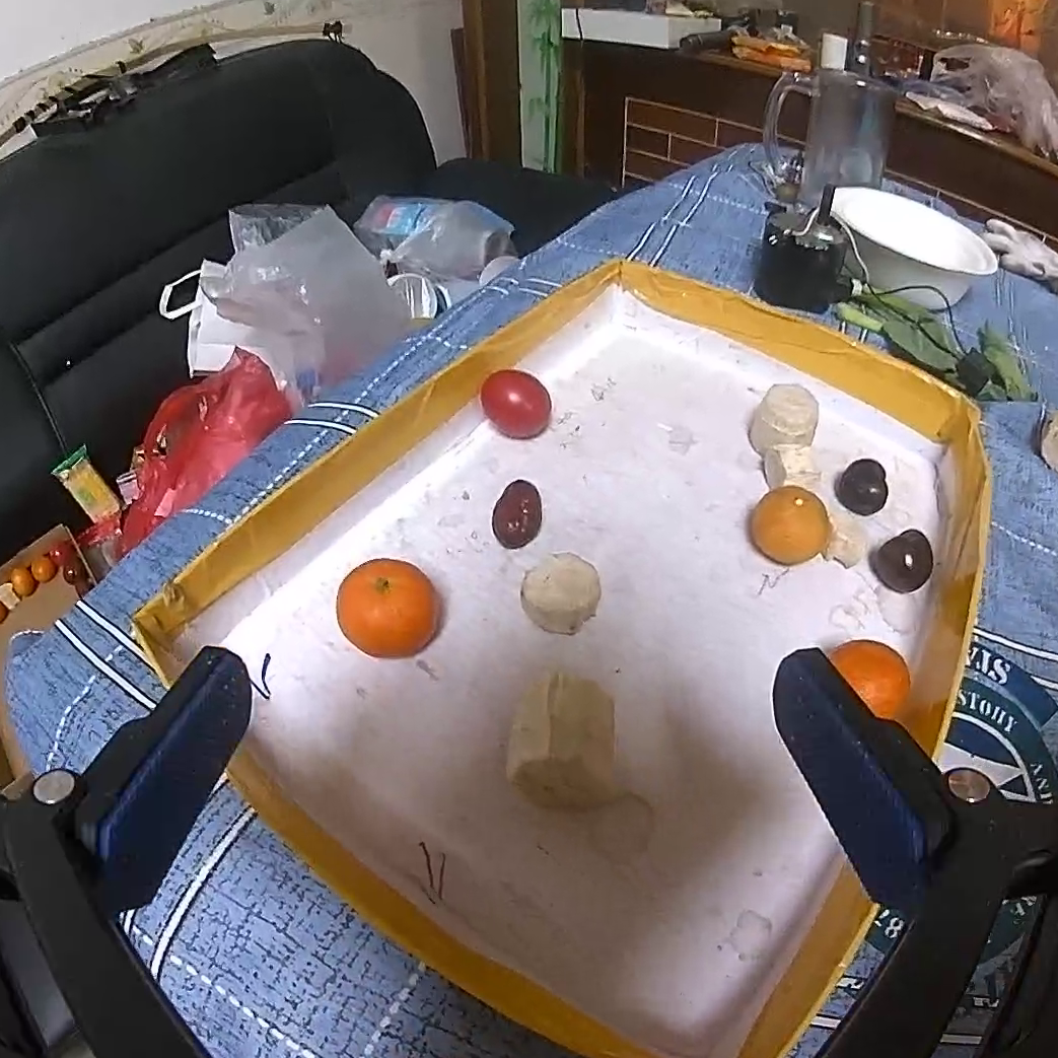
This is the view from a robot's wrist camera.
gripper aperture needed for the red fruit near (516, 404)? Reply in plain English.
Just about 3.0 cm.
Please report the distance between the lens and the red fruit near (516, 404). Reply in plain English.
Around 26.5 cm.
